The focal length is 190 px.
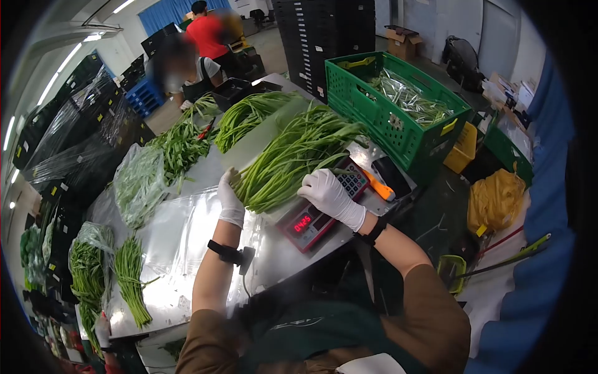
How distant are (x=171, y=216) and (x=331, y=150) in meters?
0.686

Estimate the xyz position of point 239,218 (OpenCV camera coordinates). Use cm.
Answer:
(-11.6, 7.9, 43.7)

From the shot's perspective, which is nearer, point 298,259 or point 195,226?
point 298,259

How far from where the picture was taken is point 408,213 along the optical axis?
122.3 cm

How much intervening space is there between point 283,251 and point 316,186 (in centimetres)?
24.5

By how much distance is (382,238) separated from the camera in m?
0.375

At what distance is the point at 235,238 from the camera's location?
41.9 centimetres

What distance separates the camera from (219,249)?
0.392m

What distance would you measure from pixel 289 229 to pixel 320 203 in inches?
5.36

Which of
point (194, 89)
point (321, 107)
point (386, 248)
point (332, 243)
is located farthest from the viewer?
point (194, 89)

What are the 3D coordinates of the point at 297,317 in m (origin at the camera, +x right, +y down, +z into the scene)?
(0.023, 0.360, 0.428)

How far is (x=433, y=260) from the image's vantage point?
1045mm

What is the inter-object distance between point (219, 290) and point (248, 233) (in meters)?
0.244

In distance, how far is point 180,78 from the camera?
1144 mm

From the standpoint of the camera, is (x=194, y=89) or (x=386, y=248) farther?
(x=194, y=89)

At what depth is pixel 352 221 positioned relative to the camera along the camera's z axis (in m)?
0.402

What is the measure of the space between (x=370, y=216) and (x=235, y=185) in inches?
14.17

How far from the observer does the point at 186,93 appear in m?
1.153

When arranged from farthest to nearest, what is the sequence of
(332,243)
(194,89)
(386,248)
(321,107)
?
(194,89) → (321,107) → (332,243) → (386,248)

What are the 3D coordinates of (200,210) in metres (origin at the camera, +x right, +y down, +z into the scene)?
(-0.327, 0.095, 0.655)

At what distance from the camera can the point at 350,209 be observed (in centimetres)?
41.1

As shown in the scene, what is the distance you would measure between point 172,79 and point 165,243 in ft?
4.385

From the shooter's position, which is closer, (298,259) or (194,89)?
(298,259)
